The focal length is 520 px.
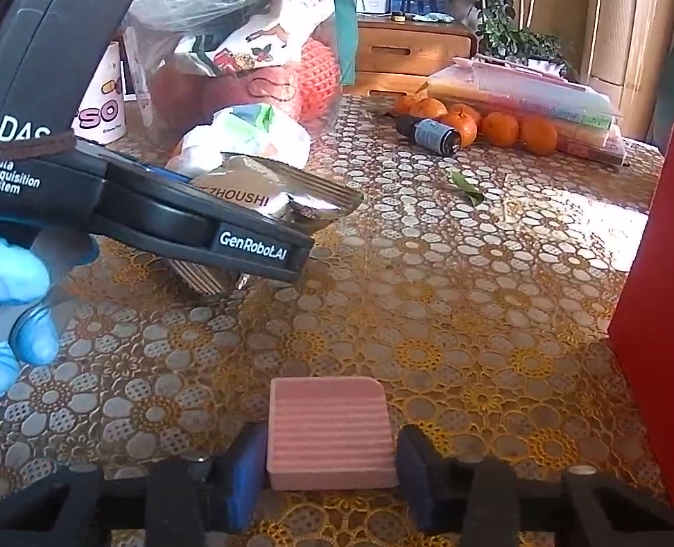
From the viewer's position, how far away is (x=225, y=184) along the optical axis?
0.833ft

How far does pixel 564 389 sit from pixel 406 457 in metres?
0.109

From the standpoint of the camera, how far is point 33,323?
0.163 meters

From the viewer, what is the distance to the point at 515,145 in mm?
452

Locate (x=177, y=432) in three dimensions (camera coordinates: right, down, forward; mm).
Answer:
(-57, 56, 172)

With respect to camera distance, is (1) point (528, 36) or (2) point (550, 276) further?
(1) point (528, 36)

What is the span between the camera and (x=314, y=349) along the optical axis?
212mm

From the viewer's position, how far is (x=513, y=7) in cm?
152.7

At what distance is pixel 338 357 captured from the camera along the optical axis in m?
0.208

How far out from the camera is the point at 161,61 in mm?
398

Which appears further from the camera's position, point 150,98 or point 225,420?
point 150,98

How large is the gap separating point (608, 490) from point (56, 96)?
15.7cm

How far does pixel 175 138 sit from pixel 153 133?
0.076 feet

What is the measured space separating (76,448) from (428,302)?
0.546 ft

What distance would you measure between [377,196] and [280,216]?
4.51 inches

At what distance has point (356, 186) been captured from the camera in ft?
1.167

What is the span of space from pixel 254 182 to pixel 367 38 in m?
1.449

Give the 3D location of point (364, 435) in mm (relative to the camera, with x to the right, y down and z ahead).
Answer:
(8, 46, 143)

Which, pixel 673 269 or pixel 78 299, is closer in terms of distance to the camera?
pixel 673 269

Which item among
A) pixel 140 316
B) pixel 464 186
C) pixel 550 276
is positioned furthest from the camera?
pixel 464 186

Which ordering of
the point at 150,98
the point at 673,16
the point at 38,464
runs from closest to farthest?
the point at 38,464 → the point at 150,98 → the point at 673,16

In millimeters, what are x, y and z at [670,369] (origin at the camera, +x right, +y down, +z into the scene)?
(126, 33, 163)

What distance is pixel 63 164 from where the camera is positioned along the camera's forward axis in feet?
0.425
